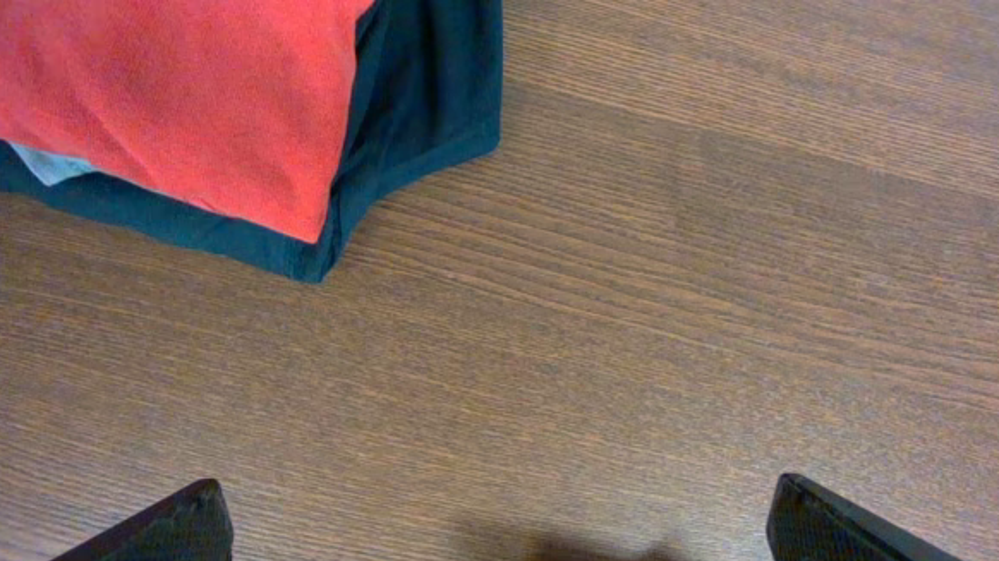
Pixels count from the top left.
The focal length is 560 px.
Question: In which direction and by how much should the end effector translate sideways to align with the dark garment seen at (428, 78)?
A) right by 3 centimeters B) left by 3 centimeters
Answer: B

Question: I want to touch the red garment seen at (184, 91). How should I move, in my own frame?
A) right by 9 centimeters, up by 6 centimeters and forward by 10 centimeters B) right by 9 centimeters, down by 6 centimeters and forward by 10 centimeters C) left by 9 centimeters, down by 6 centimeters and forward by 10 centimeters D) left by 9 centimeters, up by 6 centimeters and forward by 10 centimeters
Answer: D

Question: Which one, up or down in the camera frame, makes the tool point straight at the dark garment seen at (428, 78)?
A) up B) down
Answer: A

